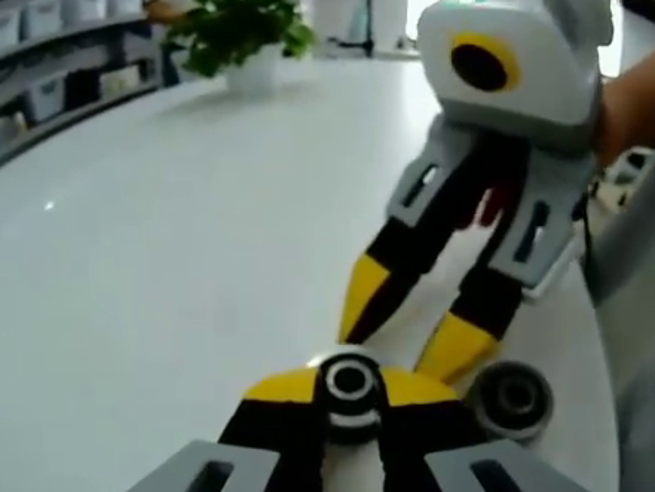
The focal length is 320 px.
farther from camera (the point at (484, 28) vs the point at (337, 243))	point at (337, 243)
farther from camera (the point at (119, 353) vs the point at (260, 201))	point at (260, 201)
farther from camera (the point at (495, 333) vs the point at (147, 290))	point at (147, 290)
the point at (119, 353) to the point at (484, 28) straight line (mm)	234
estimated depth of the point at (118, 36) (mm)	1742
estimated 3D distance, the point at (495, 333) to the point at (337, 243) (mm)	143
